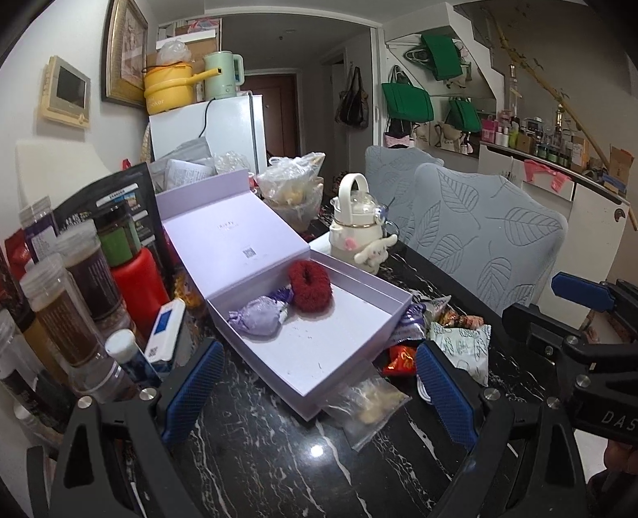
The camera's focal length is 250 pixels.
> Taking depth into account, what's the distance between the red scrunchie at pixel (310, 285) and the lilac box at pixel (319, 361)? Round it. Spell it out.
Thirteen centimetres.
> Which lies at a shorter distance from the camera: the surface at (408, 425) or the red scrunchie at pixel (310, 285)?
The surface at (408, 425).
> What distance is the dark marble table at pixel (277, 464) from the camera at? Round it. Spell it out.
Twenty centimetres.
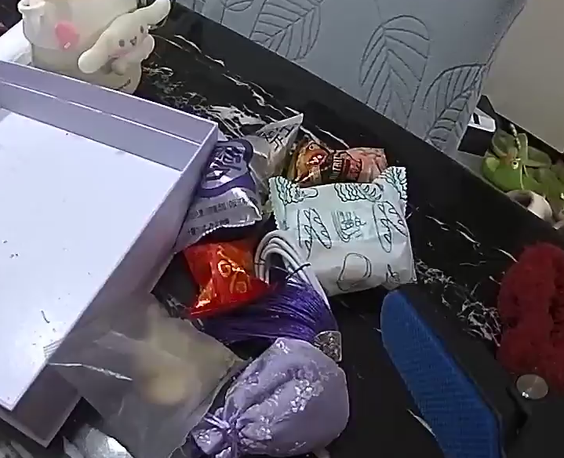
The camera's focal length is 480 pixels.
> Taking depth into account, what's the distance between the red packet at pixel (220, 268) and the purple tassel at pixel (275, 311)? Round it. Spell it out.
Four centimetres.
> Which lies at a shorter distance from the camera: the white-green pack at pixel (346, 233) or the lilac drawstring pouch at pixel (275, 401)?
The lilac drawstring pouch.
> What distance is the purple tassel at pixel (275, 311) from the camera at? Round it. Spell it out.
Twenty-five centimetres.
